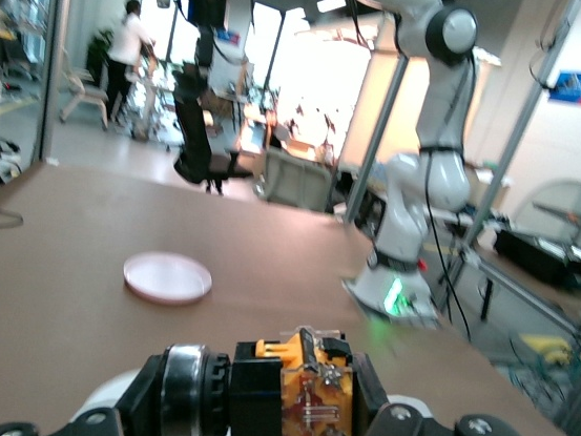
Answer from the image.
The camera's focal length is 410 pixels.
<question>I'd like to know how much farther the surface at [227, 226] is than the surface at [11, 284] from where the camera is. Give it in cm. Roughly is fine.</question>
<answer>Around 58 cm</answer>
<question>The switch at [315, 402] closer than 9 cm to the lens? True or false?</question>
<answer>False</answer>
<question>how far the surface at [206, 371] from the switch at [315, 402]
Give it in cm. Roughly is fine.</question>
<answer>Around 4 cm</answer>
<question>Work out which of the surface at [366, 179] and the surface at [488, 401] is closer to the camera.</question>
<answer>The surface at [488, 401]</answer>
